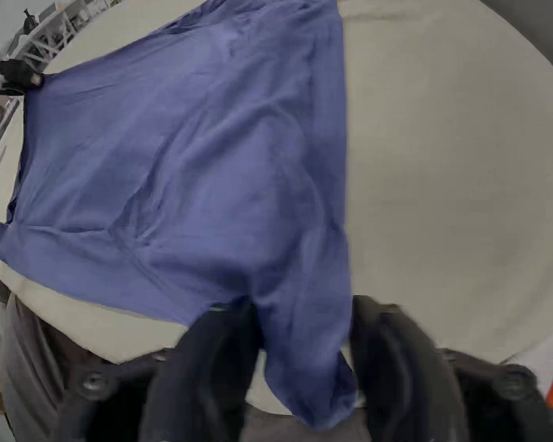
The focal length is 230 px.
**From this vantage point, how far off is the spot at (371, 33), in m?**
0.184m

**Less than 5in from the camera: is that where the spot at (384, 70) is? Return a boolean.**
false

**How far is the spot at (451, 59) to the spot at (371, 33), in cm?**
10.5cm

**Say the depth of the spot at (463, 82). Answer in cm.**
15.4cm

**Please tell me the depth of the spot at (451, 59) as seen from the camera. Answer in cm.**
16.1cm

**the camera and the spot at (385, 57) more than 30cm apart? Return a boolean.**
false

